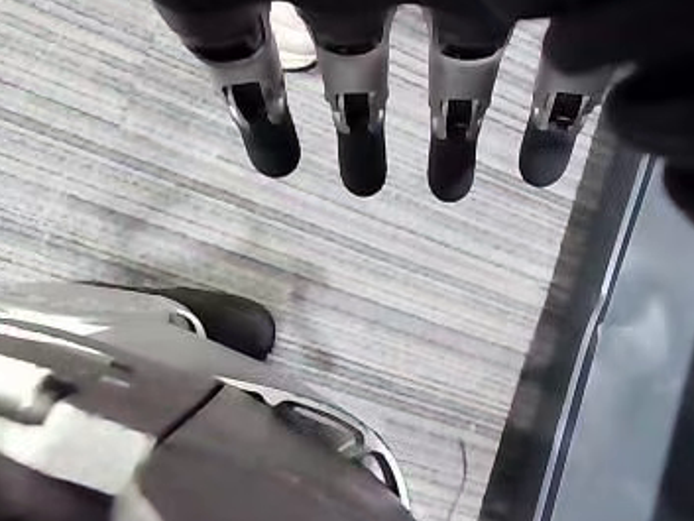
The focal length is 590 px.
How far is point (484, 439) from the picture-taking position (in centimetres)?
58.2

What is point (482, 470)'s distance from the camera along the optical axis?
1.890 ft

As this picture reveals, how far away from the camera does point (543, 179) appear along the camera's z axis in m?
0.167

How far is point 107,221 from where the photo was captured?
578mm

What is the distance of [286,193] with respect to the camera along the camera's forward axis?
0.599 m

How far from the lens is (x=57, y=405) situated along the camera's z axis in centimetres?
12.3

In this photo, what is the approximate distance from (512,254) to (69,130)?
42.8 centimetres

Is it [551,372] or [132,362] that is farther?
[551,372]

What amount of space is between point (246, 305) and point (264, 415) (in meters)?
0.396

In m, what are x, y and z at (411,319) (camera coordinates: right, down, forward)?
(0.066, 0.059, 0.593)

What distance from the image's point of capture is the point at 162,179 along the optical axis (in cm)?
58.9

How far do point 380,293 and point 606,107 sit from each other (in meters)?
0.522

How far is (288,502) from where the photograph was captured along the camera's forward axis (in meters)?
0.119

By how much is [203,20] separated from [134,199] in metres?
0.506

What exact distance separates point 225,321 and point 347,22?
0.457 metres

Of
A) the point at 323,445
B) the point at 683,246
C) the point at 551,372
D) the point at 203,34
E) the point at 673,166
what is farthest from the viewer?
the point at 551,372

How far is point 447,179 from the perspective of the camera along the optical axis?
0.176 m

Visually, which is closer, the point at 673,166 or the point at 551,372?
the point at 673,166

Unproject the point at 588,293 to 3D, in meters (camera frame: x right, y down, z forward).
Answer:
(0.221, 0.029, 0.522)

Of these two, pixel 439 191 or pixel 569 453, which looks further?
pixel 569 453

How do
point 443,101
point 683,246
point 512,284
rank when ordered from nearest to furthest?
point 443,101 < point 683,246 < point 512,284

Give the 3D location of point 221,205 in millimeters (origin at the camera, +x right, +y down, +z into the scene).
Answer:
(-114, -49, 591)

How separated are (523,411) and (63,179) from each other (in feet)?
1.582
